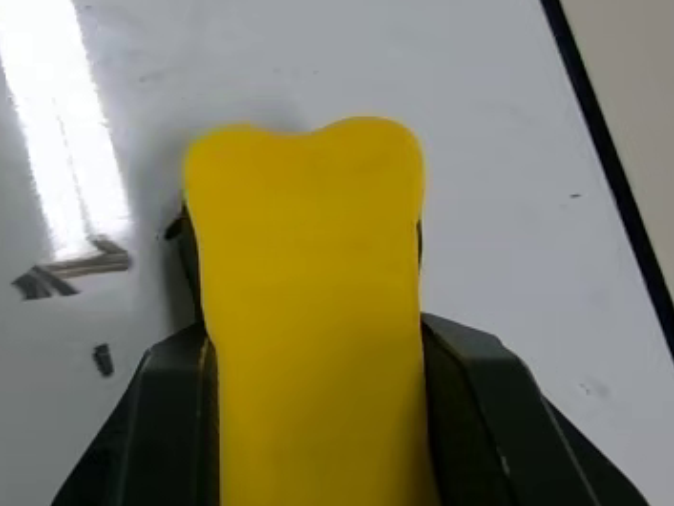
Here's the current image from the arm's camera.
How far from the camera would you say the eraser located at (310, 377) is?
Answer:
I'd say 8.6 cm.
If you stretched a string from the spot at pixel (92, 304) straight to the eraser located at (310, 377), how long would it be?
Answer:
~3.6 cm
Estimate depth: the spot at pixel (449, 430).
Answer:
It's 8.2 cm away.
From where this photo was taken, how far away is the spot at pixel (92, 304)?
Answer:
10.3 cm.
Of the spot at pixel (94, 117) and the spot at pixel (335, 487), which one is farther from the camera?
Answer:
The spot at pixel (94, 117) is deeper.
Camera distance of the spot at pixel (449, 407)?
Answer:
Maybe 8.3 cm.
